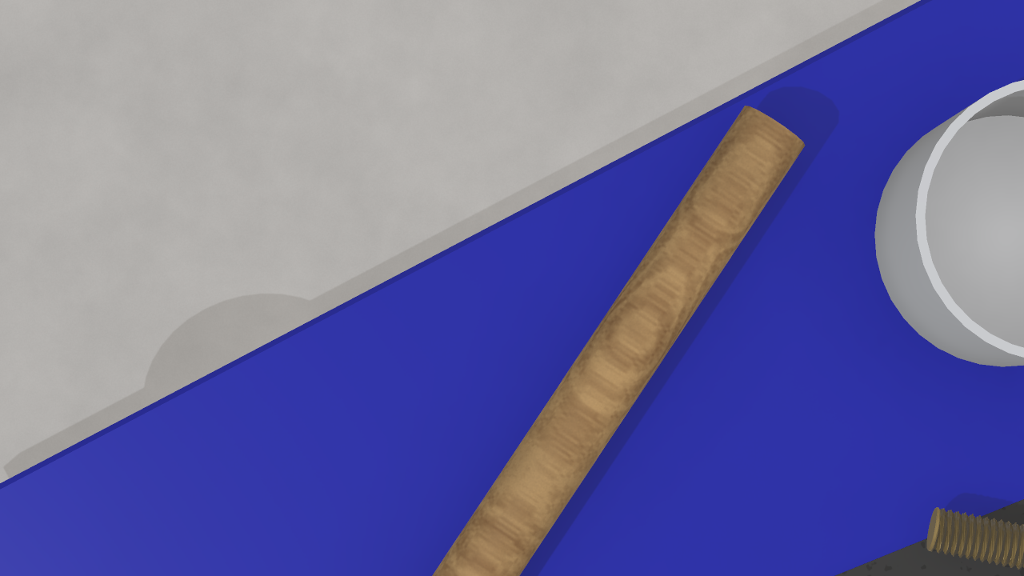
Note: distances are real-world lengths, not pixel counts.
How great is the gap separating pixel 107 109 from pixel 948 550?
781mm

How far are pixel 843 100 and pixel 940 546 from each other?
0.159m

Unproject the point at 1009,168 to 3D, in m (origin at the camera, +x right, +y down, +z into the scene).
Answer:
(0.174, -0.042, 1.052)

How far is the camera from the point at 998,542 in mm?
1032

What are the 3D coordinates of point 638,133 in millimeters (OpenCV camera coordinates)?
(71, -87, 1692)

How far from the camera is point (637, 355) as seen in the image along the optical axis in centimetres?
102.8

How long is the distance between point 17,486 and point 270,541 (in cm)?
9.1

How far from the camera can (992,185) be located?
41.43 inches

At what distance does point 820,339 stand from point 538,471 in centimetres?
11.2

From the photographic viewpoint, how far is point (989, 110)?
101.6 cm

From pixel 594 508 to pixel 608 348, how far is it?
0.200 feet

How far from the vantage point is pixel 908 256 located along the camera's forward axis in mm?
978

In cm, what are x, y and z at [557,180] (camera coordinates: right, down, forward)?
(2.5, -6.0, 169.1)

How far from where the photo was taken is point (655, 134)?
169.2cm

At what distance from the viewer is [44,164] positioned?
1.690 meters

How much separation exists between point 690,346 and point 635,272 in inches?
1.41

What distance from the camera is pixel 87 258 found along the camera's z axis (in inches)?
66.47

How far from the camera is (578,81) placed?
66.64 inches
